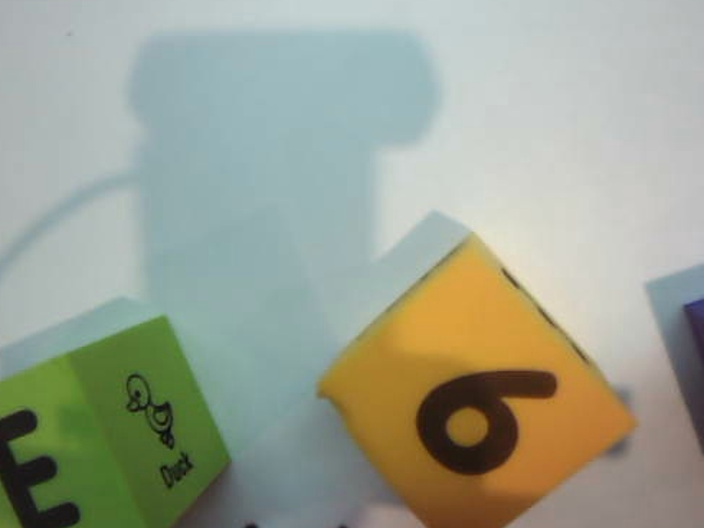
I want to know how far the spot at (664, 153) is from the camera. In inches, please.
Maybe 6.5 in.
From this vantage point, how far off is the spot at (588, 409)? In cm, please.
Its depth is about 12.5 cm.
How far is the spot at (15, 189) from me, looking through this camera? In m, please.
Roughly 0.203 m from the viewpoint.
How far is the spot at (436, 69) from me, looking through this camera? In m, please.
0.173 m, roughly.
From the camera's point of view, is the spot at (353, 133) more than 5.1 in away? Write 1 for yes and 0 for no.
1
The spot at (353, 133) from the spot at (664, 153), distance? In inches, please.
roughly 3.1 in
